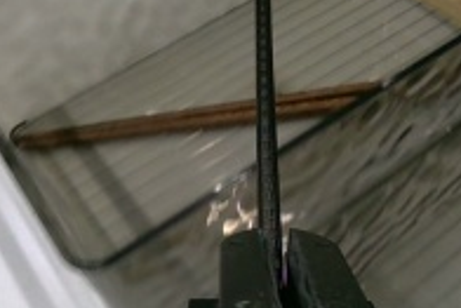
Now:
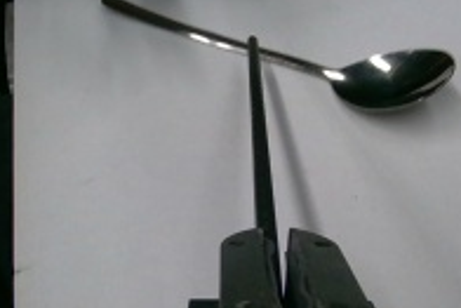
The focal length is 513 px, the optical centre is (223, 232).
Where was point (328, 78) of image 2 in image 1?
out of view
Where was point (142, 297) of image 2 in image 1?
out of view
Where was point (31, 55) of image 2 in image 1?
out of view
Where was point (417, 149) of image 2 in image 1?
out of view
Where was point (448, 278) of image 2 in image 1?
out of view
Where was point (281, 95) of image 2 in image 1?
out of view
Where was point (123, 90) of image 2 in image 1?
out of view
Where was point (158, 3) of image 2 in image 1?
out of view
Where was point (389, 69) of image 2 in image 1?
out of view
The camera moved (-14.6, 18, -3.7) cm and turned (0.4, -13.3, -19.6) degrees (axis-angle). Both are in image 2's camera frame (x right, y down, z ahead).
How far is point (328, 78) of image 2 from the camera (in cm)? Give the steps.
Same point in image 1: out of view, so can't triangulate
Depth by eye ≈ 22.5 cm
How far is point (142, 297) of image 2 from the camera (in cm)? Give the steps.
Same point in image 1: out of view, so can't triangulate
Depth by eye ≈ 17.8 cm
